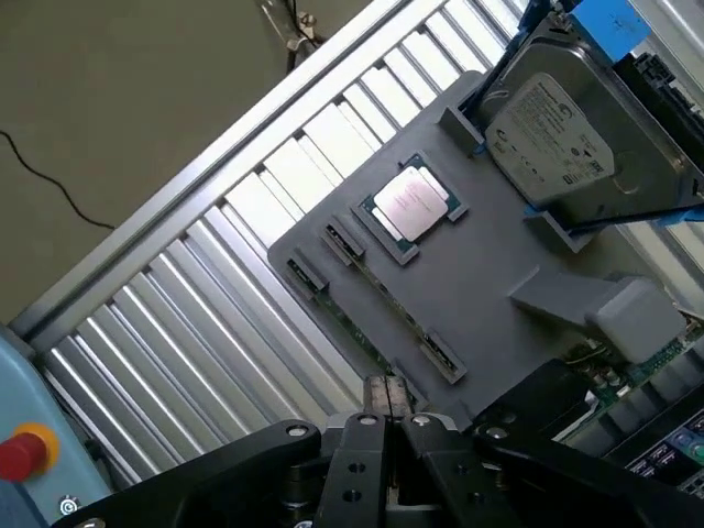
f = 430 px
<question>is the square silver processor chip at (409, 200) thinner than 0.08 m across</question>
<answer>yes</answer>
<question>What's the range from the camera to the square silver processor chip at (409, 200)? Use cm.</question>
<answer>Its depth is about 30.3 cm.</answer>
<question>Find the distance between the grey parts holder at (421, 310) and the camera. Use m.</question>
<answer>Approximately 0.320 m.</answer>
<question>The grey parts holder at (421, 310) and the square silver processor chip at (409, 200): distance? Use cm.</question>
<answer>Roughly 8.1 cm in a straight line.</answer>
